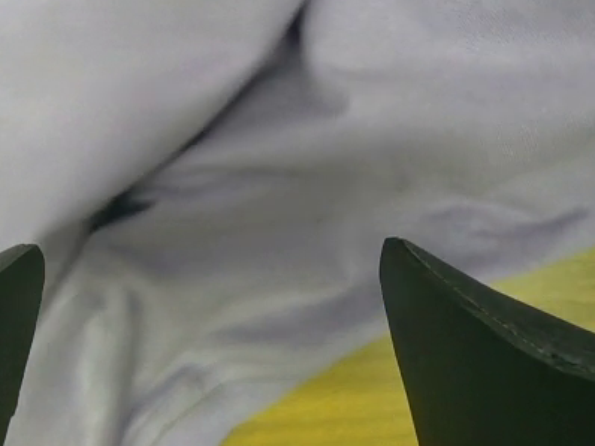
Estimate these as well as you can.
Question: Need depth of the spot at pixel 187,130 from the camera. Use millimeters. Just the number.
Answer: 180

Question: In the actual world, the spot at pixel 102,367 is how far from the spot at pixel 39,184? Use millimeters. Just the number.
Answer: 68

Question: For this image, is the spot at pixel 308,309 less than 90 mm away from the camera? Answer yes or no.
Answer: no

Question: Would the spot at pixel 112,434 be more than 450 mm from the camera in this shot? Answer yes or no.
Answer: no

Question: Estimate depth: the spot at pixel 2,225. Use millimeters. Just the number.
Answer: 187

